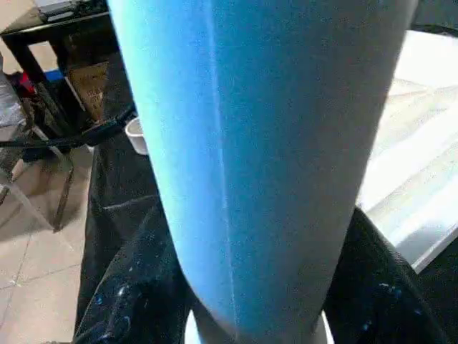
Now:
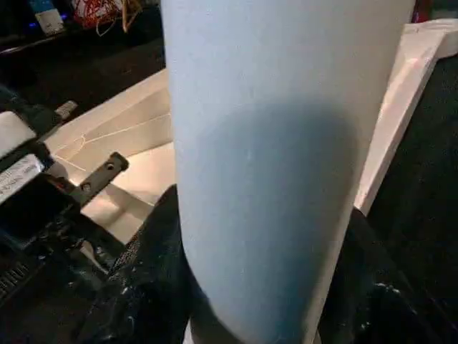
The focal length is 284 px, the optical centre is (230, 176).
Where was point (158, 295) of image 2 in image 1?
on the gripper
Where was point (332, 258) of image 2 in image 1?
on the gripper
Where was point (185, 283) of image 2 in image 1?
on the gripper
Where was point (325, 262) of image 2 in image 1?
on the gripper
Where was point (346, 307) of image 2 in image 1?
on the gripper
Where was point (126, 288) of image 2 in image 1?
on the gripper
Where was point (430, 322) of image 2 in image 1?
on the gripper
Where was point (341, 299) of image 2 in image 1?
on the gripper
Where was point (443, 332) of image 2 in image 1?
on the gripper
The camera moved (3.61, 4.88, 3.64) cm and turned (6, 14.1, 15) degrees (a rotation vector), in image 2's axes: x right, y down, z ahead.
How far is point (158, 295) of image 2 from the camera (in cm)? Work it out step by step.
Match in image 1: it moves with the camera, so can't triangulate
Estimated depth: about 5.8 cm
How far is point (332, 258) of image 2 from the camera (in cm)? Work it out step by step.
Match in image 1: it moves with the camera, so can't triangulate
Estimated depth: about 6.6 cm
